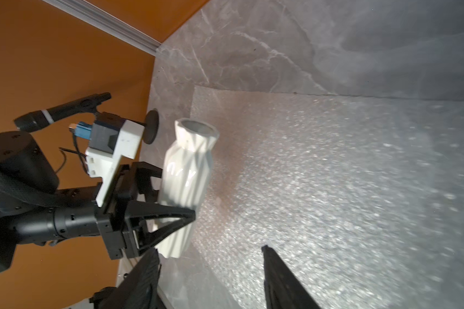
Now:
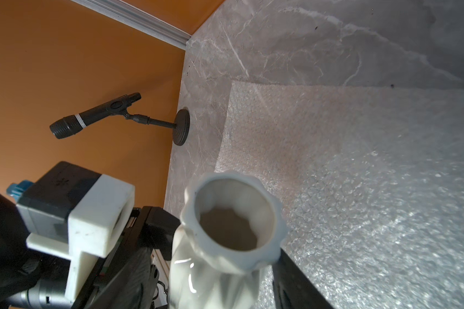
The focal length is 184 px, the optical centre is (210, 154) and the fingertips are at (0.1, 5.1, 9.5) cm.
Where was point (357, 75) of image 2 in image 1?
[277, 85]
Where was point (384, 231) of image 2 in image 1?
[289, 188]
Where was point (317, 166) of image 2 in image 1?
[253, 150]
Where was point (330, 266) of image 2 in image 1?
[260, 219]
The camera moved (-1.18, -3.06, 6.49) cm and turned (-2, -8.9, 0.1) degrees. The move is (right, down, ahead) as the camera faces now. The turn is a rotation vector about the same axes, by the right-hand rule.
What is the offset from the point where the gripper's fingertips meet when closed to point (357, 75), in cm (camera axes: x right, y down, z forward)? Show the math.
Same point in image 1: (277, 85)
Lens distortion: small
With the camera's turn undone = (277, 85) rotated by (2, 8.9, -0.1) degrees = (313, 72)
Shift in x = 313 - 357 = -44 px
Pixels from centre = 313 - 210 = 103 px
Depth = (focal length * move right - pixels from centre * move ahead) / shift = (184 * (-1.18) - 103 * 6.49) / (-44) = (-217.12 - 668.47) / (-44) = -885.59 / (-44) = 20.1 cm
Right of the camera ≈ 16.1 cm
Down from the camera ≈ -8.0 cm
Offset = (right, down, depth) - fingertips = (16.1, -8.0, 20.1) - (0.1, 5.1, 9.5) = (16.0, -13.1, 10.6) cm
If I closed now, would that point be between the fingertips? no
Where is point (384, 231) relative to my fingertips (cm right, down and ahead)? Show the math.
Same point in image 1: (289, 188)
Lens distortion: small
With the camera's turn undone = (289, 188) rotated by (2, 8.9, -0.1) degrees = (325, 184)
Shift in x = 325 - 384 = -59 px
Pixels from centre = 325 - 210 = 115 px
Depth = (focal length * move right - pixels from centre * move ahead) / shift = (184 * (-1.18) - 115 * 6.49) / (-59) = (-217.12 - 746.35) / (-59) = -963.47 / (-59) = 16.3 cm
Right of the camera ≈ 15.5 cm
Down from the camera ≈ 6.4 cm
Offset = (right, down, depth) - fingertips = (15.5, 6.4, 16.3) - (0.1, 5.1, 9.5) = (15.4, 1.3, 6.8) cm
If I closed now, would that point be between the fingertips? no
